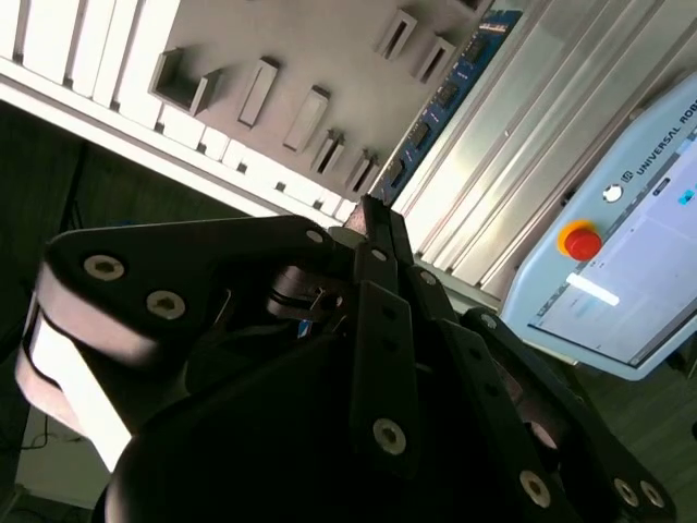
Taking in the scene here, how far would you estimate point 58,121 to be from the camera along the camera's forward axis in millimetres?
378

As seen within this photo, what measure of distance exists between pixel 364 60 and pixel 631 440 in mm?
2201

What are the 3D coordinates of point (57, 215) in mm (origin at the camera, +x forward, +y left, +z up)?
(1307, 888, 131)

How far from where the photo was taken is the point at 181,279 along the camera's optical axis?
0.080 metres

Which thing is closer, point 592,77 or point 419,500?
point 419,500

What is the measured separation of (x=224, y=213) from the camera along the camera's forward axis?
129.5 cm

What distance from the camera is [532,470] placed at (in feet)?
0.237

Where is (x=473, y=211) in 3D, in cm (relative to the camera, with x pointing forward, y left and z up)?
(42.7, -12.5, 4.6)

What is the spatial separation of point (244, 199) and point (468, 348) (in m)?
0.354

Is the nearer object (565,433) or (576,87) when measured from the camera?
(565,433)

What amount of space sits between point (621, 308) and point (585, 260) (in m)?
0.084

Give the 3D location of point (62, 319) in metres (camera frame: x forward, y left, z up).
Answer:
(0.072, 0.048, -0.010)

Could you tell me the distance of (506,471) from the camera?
6.9cm

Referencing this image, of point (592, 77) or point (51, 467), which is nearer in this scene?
point (592, 77)

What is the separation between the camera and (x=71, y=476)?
1.734 m

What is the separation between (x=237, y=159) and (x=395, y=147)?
0.479ft

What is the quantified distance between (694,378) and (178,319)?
2.221 meters

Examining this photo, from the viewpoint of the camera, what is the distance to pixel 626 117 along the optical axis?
382 millimetres

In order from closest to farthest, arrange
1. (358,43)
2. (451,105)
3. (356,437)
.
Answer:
1. (356,437)
2. (451,105)
3. (358,43)

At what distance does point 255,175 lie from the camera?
0.409 meters

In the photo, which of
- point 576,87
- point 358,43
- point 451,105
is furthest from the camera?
point 576,87

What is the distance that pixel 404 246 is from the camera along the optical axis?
0.144m

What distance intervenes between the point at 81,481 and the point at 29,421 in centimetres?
37.0
